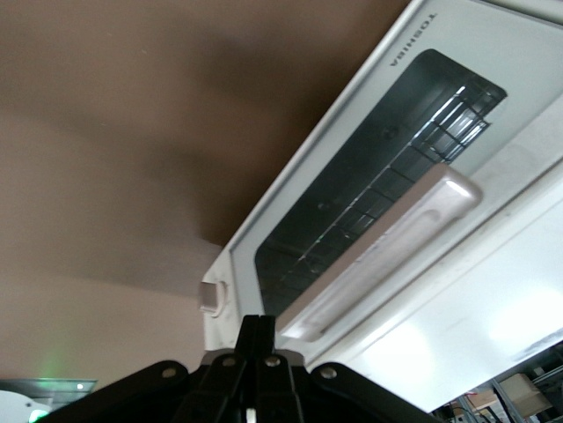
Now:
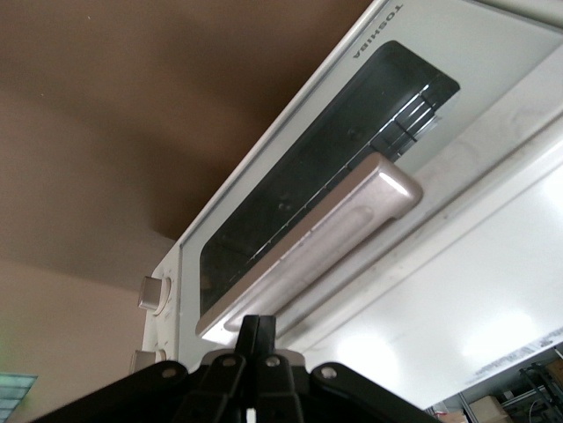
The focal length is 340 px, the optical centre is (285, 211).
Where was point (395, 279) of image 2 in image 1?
[462, 271]
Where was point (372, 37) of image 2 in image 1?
[408, 45]
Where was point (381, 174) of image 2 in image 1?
[448, 181]
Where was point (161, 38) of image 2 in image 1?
[208, 62]
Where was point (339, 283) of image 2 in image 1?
[410, 278]
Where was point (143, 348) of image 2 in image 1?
[207, 347]
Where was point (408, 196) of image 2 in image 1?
[471, 197]
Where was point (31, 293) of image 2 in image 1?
[91, 304]
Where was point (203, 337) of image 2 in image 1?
[282, 334]
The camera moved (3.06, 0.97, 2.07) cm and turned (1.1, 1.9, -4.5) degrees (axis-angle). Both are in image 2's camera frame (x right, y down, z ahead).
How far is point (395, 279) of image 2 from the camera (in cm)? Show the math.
In image 1: (462, 271)
Lens distortion: small
With the camera's turn undone = (462, 271) rotated by (-1.1, -1.9, 4.5) degrees = (443, 290)
Shift in x = 443 - 395 = 48 px
Pixels from centre = 443 - 285 = 158 px
Depth = (focal length * move right - pixels from centre * move ahead) / shift = (340 * 3.06 - 158 * 2.07) / 48 = (1040.4 - 327.06) / 48 = 713.34 / 48 = 14.9 cm
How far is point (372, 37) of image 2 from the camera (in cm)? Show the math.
In image 1: (408, 45)
Lens distortion: small
With the camera's turn undone = (408, 45) rotated by (-1.1, -1.9, 4.5) degrees = (406, 64)
Shift in x = 406 - 372 = 34 px
Pixels from centre = 406 - 285 = 121 px
Depth = (focal length * move right - pixels from centre * move ahead) / shift = (340 * 3.06 - 121 * 2.07) / 34 = (1040.4 - 250.47) / 34 = 789.93 / 34 = 23.2 cm
